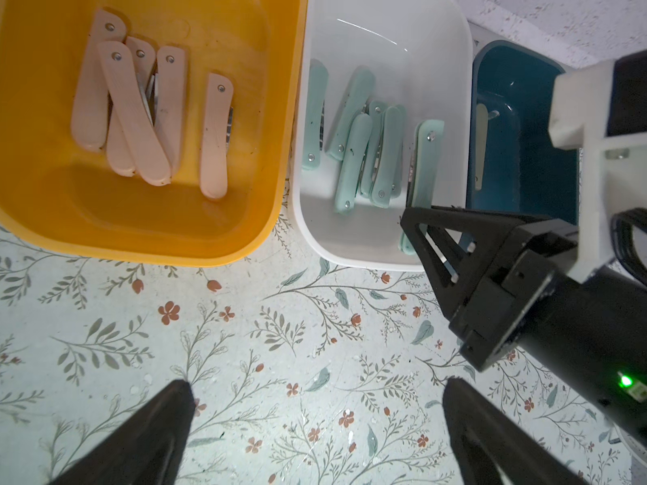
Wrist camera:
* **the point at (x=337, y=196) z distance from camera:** 0.264 m
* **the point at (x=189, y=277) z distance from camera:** 0.229 m
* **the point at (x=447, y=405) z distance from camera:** 0.093 m
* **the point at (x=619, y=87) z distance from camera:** 0.109 m
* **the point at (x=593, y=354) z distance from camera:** 0.117 m
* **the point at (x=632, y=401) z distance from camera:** 0.107 m
